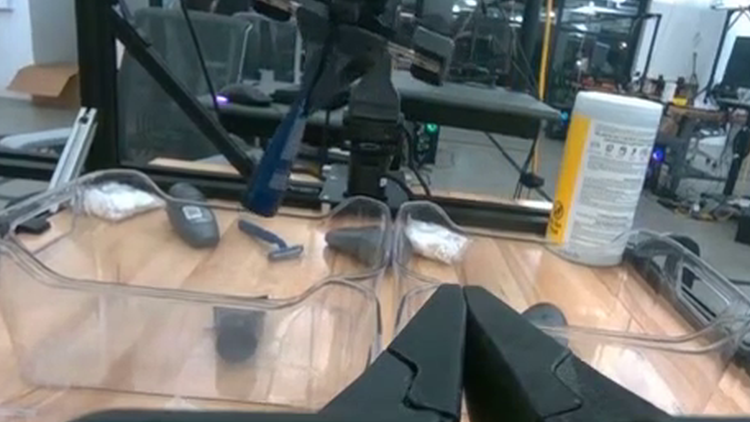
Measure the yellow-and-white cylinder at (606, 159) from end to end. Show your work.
Real span ≈ 21.2 cm
Opposite edges: (582, 261), (621, 96)
Span in the image = √((621 − 582)² + (261 − 96)²) = 170 px
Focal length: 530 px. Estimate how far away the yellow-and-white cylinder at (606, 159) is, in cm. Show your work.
Depth = focal length × real span ÷ span in the image = 530 × 21.2 ÷ 170 = 66.1 cm
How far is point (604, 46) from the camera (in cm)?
499.8
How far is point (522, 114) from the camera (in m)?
1.137
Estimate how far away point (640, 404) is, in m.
0.062
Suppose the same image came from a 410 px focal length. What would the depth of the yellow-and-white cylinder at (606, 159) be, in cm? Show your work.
Depth = focal length × real span ÷ span in the image = 410 × 21.2 ÷ 170 = 51.1 cm
